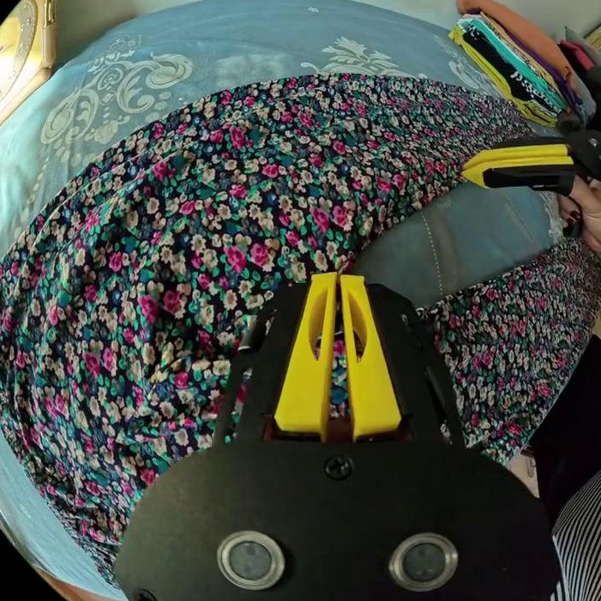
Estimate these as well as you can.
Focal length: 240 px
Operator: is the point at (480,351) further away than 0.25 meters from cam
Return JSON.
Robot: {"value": false}
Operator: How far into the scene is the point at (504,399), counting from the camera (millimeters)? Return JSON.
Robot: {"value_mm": 174}
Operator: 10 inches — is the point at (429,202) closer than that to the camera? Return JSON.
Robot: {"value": true}
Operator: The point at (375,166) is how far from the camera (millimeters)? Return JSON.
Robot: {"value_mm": 187}
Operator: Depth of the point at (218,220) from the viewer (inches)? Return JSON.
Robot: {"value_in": 6.2}
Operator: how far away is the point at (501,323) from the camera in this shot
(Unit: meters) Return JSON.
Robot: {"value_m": 0.185}
